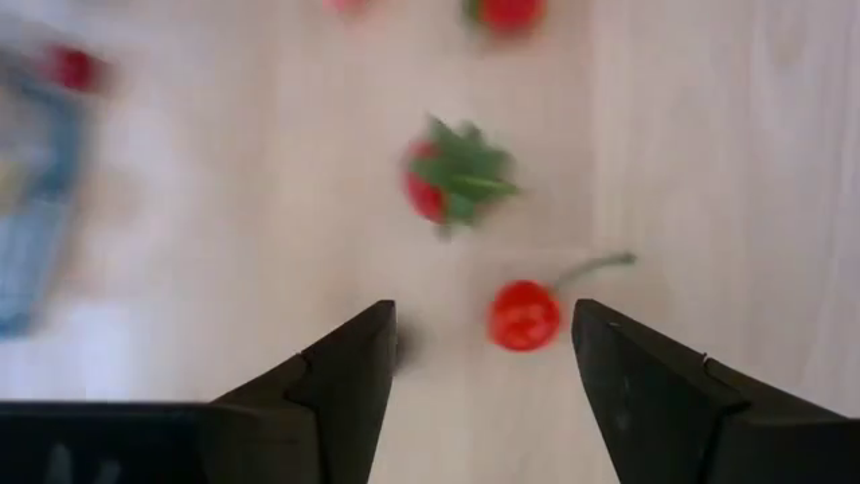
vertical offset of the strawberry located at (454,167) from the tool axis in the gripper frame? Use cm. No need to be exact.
Move the gripper 3cm up.
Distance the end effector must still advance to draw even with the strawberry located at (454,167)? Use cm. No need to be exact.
5cm from the fingertips.
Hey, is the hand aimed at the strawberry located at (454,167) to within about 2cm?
No
